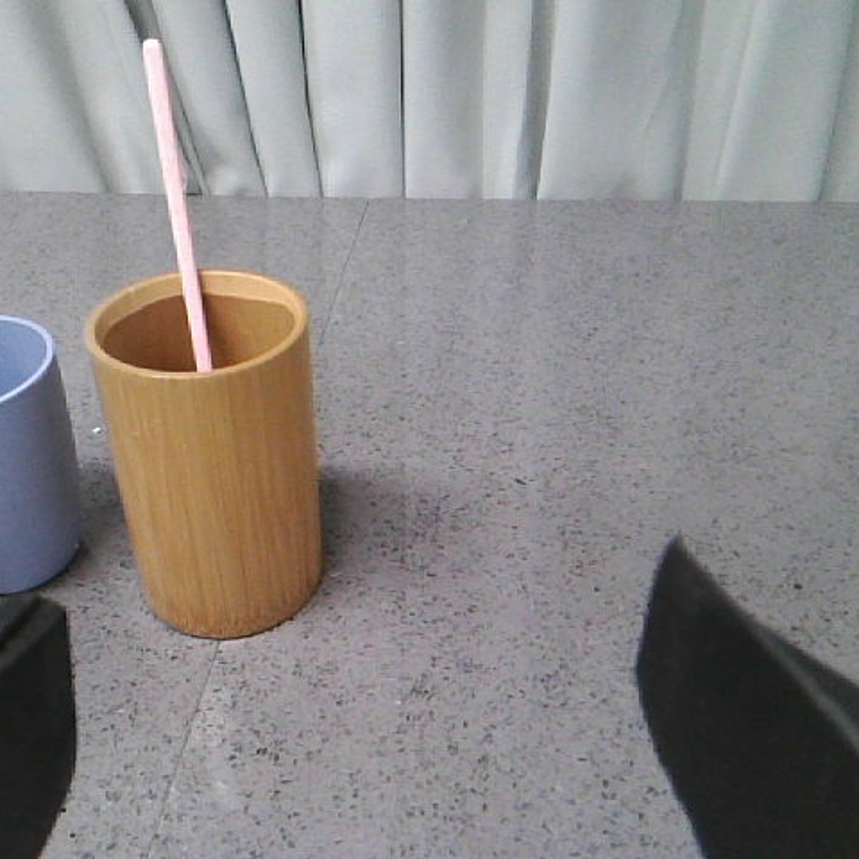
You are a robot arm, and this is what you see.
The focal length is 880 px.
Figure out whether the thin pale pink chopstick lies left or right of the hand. Left.
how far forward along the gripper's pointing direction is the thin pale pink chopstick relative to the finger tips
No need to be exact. About 25 cm.
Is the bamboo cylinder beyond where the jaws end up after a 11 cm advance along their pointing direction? Yep.
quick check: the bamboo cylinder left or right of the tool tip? Left.
